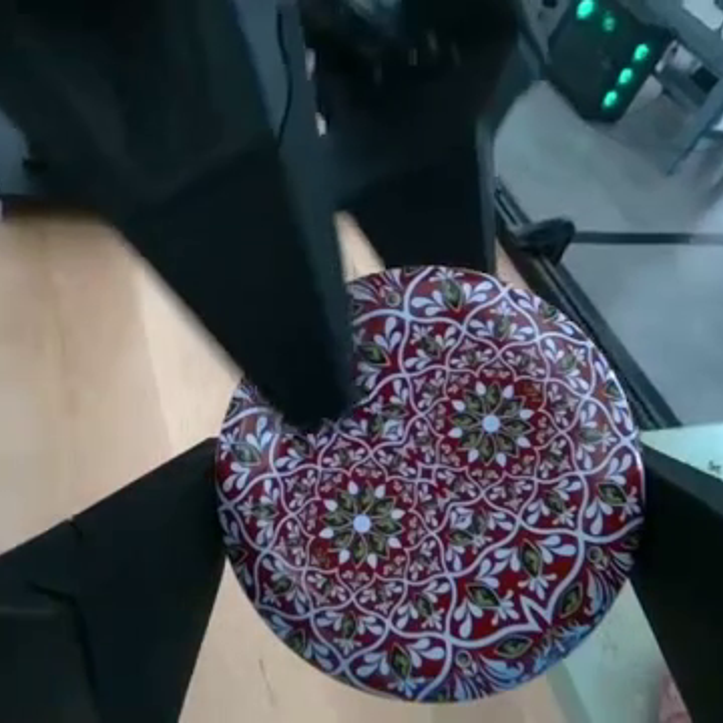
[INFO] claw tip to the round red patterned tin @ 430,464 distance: 0.6 inches
